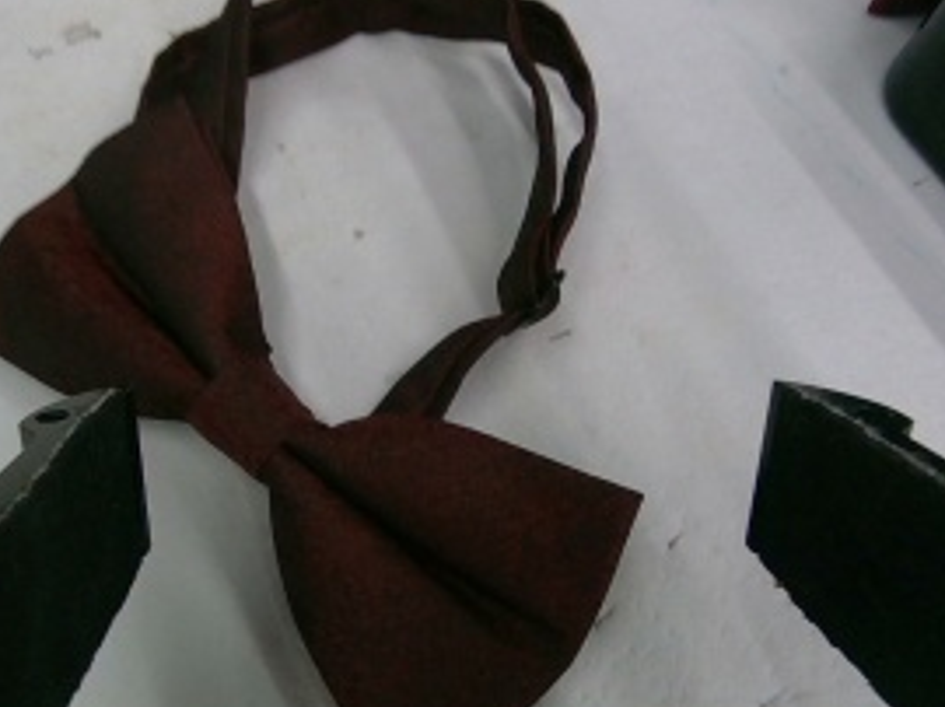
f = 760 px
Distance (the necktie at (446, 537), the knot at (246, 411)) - 3.7 cm
